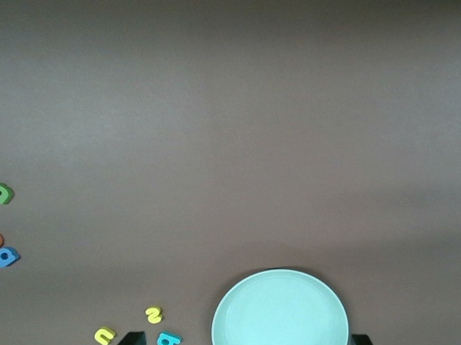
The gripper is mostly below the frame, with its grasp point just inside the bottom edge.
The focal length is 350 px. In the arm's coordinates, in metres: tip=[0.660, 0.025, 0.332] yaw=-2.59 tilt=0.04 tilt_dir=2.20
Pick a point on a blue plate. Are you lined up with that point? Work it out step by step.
Blue plate: at (281, 335)
Spot straight below the gripper: (263, 221)
Error right in the picture ~ 0.025 m
Error up in the picture ~ -0.175 m
Picture right, in the arm's axes = (cos(yaw), sin(yaw)) = (cos(-2.59), sin(-2.59)) = (-0.852, -0.524)
Picture up, in the arm's axes = (-sin(yaw), cos(yaw)) = (0.524, -0.852)
Move = error right * picture right + error up * picture up = 0.025 * (-0.852, -0.524) + (-0.175) * (0.524, -0.852) = (-0.113, 0.136) m
Target = tip + move = (0.660, 0.025) + (-0.113, 0.136) = (0.547, 0.161) m
Distance to move = sqrt((-0.113)**2 + 0.136**2) = 0.177 m
Lined up (within 0.02 m)? 0.177 >= 0.02, so no
